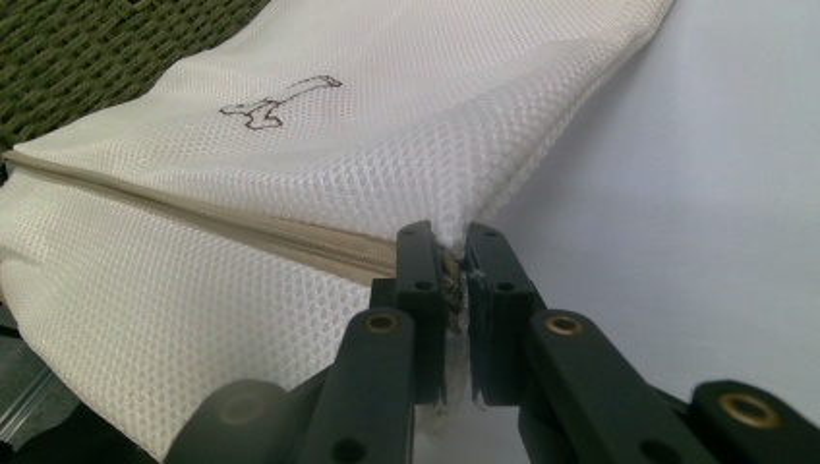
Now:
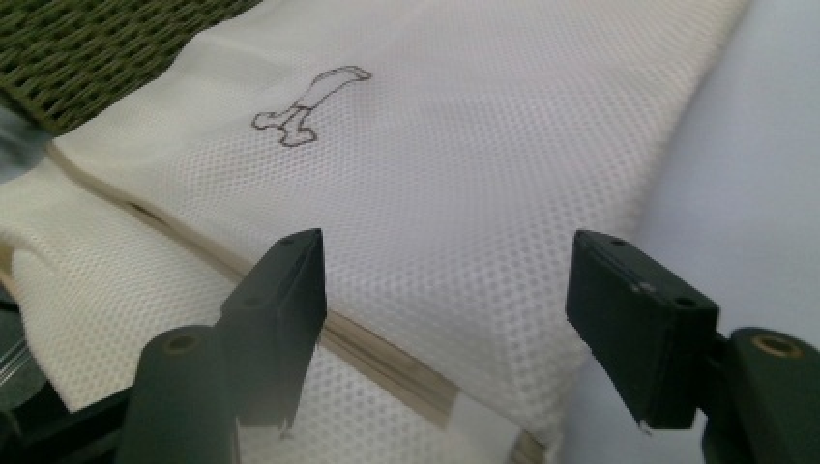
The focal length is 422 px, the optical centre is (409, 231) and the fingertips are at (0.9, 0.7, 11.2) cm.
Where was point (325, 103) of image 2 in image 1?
[295, 100]
